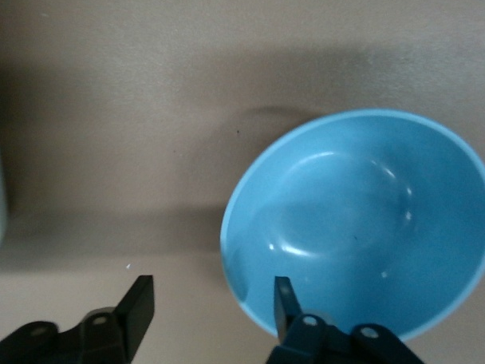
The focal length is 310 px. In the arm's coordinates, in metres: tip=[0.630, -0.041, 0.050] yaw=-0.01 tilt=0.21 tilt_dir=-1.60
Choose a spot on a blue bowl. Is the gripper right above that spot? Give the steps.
Blue bowl: at (361, 206)
Spot straight below the gripper: (217, 253)
Offset right in the image ≈ 0.093 m
Offset up in the image ≈ 0.037 m
Image right, in the arm's axes = (cos(yaw), sin(yaw)) = (cos(-0.01), sin(-0.01)) = (1.000, -0.010)
Image up, in the arm's axes = (-sin(yaw), cos(yaw)) = (0.010, 1.000)
Move = offset right × image right + offset up × image up = 0.093 × (1.000, -0.010) + 0.037 × (0.010, 1.000) = (0.093, 0.036) m
Goal = tip + move = (0.630, -0.041) + (0.093, 0.036) = (0.723, -0.005) m
Distance to move = √(0.093² + 0.036²) = 0.100 m
Lined up (within 0.02 m)? 0.100 ≥ 0.02, so no
